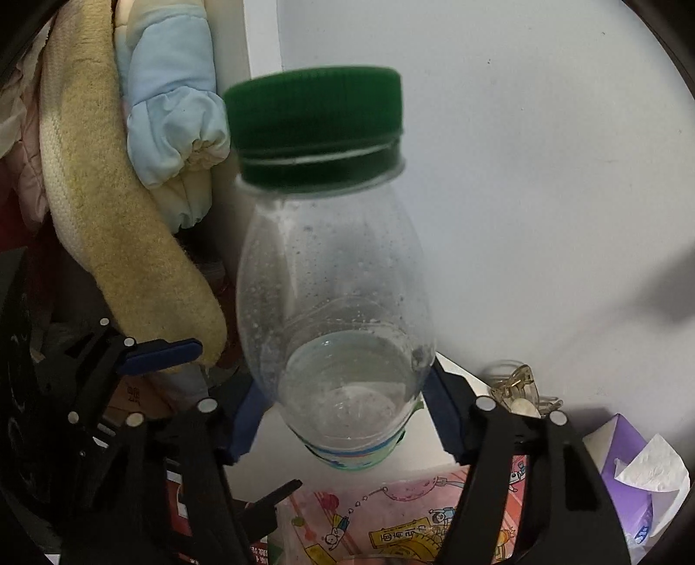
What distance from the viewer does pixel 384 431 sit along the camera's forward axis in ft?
0.30

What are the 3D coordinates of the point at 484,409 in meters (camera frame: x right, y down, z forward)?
(0.044, 0.039, 0.070)

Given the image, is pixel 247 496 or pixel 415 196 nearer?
pixel 247 496

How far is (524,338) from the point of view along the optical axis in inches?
7.87

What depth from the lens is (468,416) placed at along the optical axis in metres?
0.07

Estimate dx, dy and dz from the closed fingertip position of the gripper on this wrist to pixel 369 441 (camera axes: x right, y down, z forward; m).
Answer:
(0.008, 0.024, -0.037)

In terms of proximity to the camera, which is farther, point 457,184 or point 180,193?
point 180,193

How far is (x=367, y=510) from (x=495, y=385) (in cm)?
14.2

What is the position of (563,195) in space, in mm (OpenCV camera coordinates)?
(140, -58, 121)

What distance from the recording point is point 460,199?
182mm

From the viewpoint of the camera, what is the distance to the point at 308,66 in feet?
0.59

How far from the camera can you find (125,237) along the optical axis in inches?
8.39

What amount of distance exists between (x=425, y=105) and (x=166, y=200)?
25.3 centimetres

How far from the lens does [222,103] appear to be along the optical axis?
0.17 m

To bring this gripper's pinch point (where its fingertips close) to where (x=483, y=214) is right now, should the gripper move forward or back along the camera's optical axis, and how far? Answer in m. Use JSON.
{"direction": "forward", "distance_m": 0.046}

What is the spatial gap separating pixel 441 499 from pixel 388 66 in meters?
0.31

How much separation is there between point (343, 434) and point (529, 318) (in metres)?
0.19

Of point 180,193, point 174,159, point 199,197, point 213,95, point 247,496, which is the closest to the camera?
point 247,496

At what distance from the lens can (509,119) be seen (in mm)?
118

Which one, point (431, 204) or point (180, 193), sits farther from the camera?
point (180, 193)

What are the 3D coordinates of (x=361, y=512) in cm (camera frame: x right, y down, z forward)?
(1.1, 14.5, 12.7)

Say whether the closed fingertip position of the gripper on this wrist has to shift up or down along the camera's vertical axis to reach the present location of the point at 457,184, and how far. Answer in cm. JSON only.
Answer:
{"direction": "up", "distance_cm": 11.3}

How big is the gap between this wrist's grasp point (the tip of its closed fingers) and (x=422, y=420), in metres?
0.10

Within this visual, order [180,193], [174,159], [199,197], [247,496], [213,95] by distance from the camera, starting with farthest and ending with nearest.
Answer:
[199,197]
[180,193]
[174,159]
[213,95]
[247,496]

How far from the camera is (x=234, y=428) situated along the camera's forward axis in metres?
0.07

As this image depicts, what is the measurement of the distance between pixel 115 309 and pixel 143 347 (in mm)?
201

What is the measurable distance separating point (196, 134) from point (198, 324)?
0.24m
